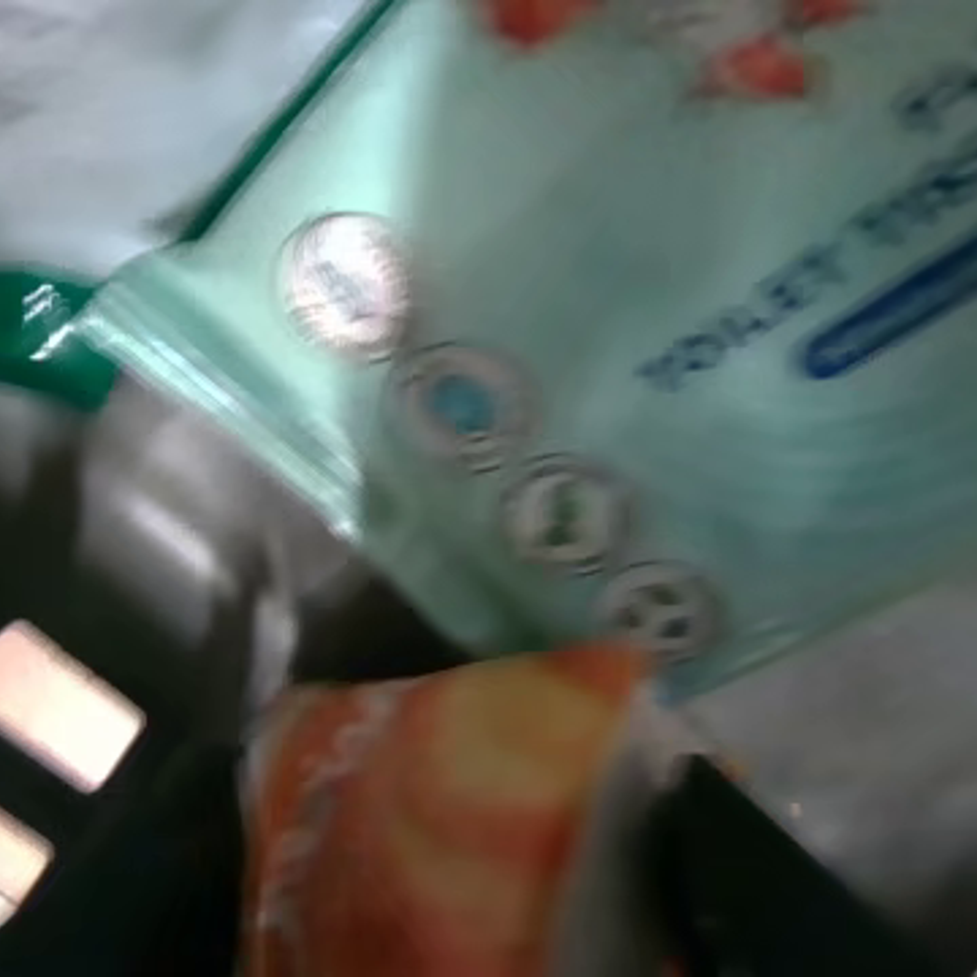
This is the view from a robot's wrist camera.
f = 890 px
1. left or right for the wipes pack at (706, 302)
right
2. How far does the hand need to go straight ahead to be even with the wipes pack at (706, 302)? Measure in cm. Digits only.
0.7
